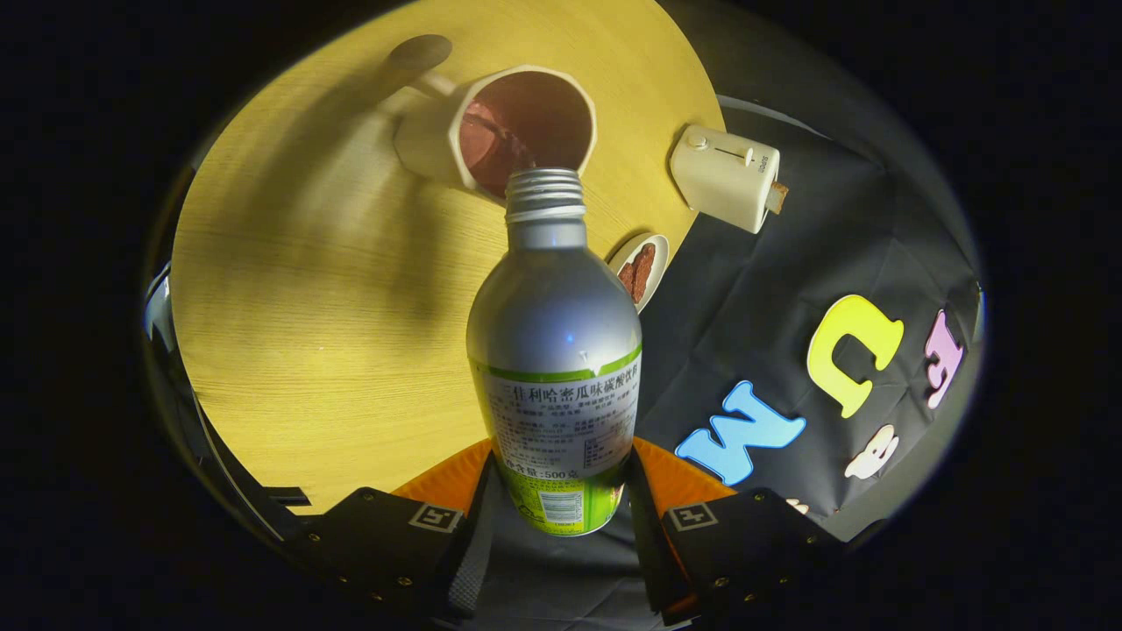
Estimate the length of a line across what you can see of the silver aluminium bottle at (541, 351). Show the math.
Physical size ≈ 5.6 cm
Edge pixels: (467, 351), (641, 351)
Apparent size = 641 - 467 = 174 px
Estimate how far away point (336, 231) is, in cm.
15.0
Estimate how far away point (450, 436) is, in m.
0.399
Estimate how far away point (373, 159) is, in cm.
13.7
